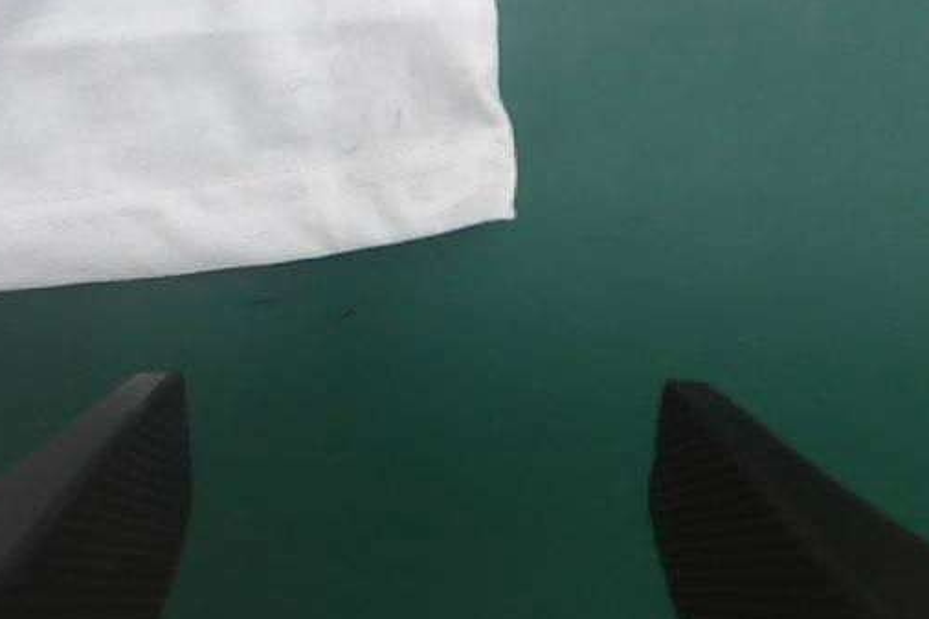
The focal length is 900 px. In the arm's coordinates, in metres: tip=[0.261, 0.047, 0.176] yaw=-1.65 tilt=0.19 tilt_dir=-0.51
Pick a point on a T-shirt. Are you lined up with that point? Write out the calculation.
T-shirt: at (144, 39)
Where the gripper would land: (387, 253)
Gap right in the image ≈ -0.055 m
Gap up in the image ≈ 0.051 m
Image right, in the arm's axes = (cos(yaw), sin(yaw)) = (cos(-1.65), sin(-1.65)) = (-0.079, -0.997)
Image up, in the arm's axes = (-sin(yaw), cos(yaw)) = (0.997, -0.079)
Move = gap right × image right + gap up × image up = -0.055 × (-0.079, -0.997) + 0.051 × (0.997, -0.079) = (0.055, 0.051) m
Target = tip + move = (0.261, 0.047) + (0.055, 0.051) = (0.316, 0.098) m
Distance to move = √(0.055² + 0.051²) = 0.075 m
Lined up (within 0.02 m)? 0.075 ≥ 0.02, so no
